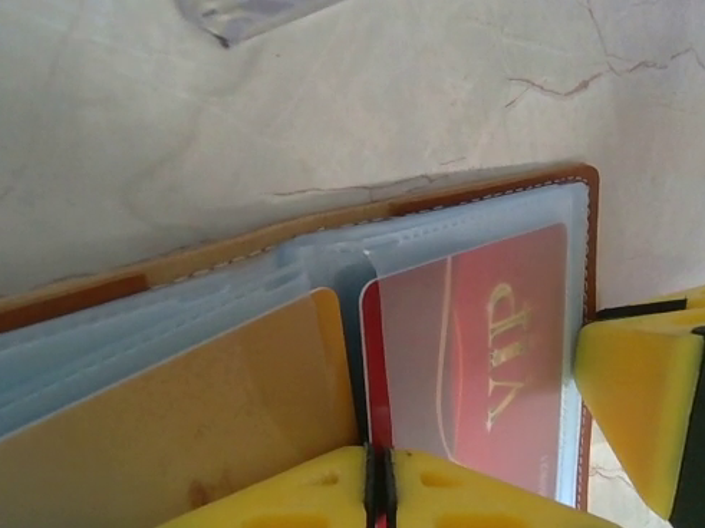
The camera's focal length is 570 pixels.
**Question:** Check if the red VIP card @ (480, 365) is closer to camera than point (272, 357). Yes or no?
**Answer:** no

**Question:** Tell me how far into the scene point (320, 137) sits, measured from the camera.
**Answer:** 8.8 cm

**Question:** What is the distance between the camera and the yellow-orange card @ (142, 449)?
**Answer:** 6.8 cm

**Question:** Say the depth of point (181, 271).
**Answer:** 7.9 cm

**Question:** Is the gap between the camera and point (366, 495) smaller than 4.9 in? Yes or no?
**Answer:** yes

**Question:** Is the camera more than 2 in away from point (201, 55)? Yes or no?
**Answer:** yes

